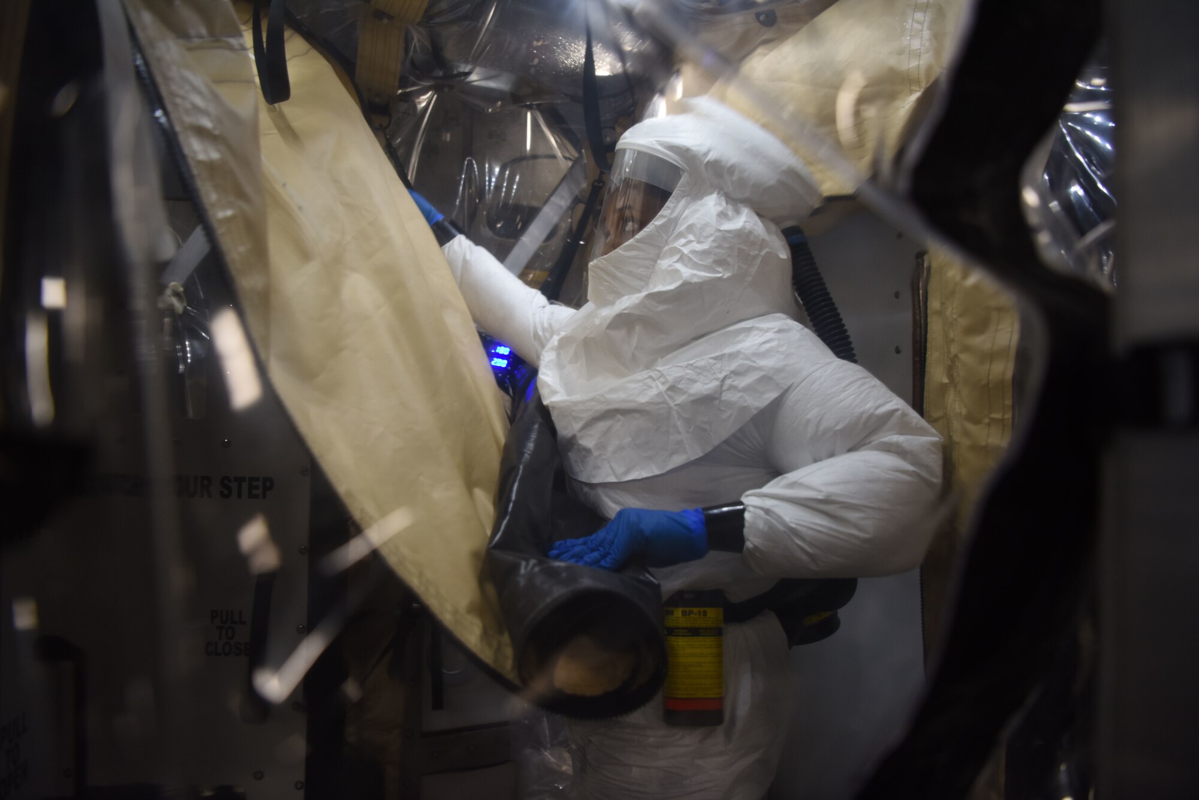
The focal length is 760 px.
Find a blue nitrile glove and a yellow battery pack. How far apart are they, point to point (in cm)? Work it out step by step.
Blue nitrile glove: pixel (639, 539), depth ≈ 101.0 cm
Yellow battery pack: pixel (694, 659), depth ≈ 106.5 cm
Gap in the image plane ≈ 19.4 cm
Depth gap = 106.5 - 101.0 = 5.5 cm
Straight-line distance = √(gap in the image plane² + depth gap²) = √(19.4² + 5.5²) = 20.2 cm
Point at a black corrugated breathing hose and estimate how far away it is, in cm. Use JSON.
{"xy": [816, 297], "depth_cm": 124.6}
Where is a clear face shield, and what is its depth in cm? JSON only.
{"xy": [633, 198], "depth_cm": 134.4}
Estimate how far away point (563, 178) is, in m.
1.852
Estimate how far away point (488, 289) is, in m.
1.523
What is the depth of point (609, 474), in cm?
115.0
